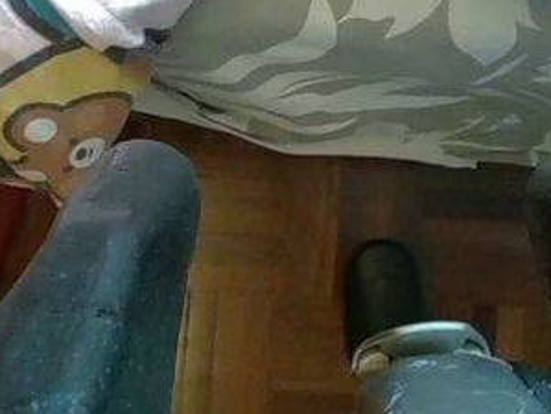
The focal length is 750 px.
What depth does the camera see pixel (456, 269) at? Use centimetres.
69 centimetres
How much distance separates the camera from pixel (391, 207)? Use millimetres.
692 millimetres
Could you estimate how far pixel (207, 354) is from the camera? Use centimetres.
70 centimetres
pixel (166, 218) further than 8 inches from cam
no
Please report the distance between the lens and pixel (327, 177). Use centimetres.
69 centimetres
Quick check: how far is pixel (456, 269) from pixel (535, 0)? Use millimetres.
451 millimetres
